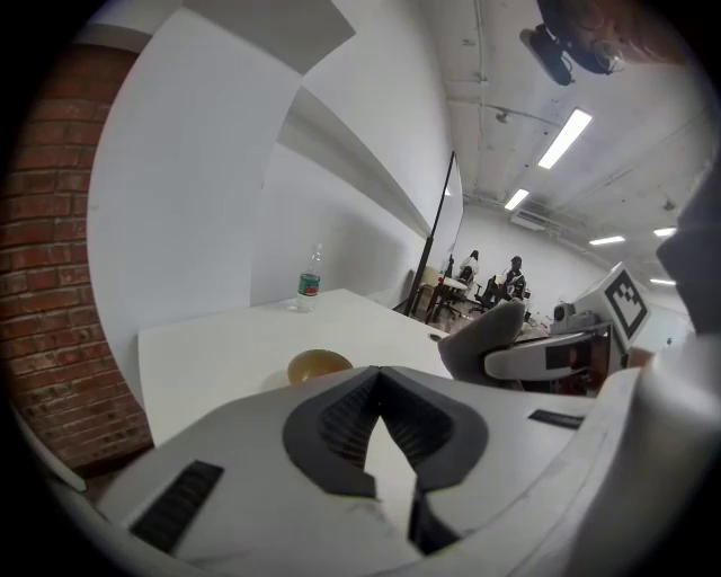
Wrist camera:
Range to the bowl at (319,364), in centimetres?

around 30.8 centimetres

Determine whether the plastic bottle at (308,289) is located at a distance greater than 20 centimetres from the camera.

yes

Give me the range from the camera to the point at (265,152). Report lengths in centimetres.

around 33.9 centimetres

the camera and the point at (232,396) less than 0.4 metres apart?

yes

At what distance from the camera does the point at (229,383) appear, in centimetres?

around 22.8 centimetres

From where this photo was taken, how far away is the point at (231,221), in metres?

around 0.345 metres

